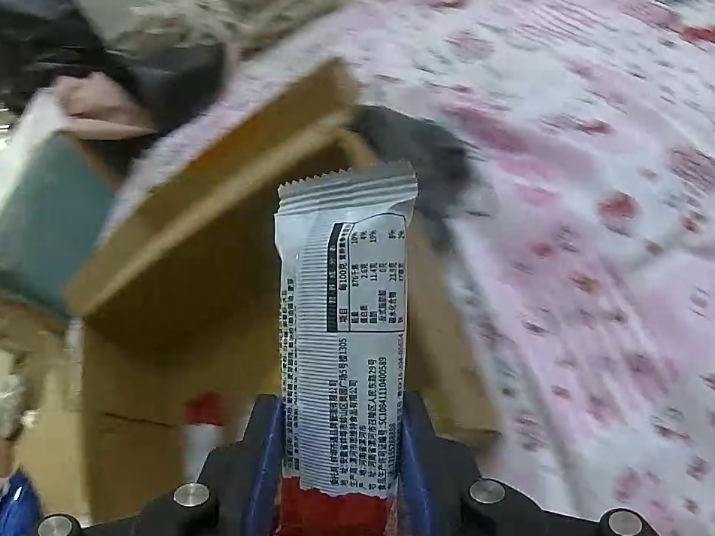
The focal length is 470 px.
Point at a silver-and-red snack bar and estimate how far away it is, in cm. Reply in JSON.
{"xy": [347, 345], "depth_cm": 10.8}
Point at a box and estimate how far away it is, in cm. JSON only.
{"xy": [208, 255], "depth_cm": 33.9}
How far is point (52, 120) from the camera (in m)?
0.852
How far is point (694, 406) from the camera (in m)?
0.178
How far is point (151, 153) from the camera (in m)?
0.940
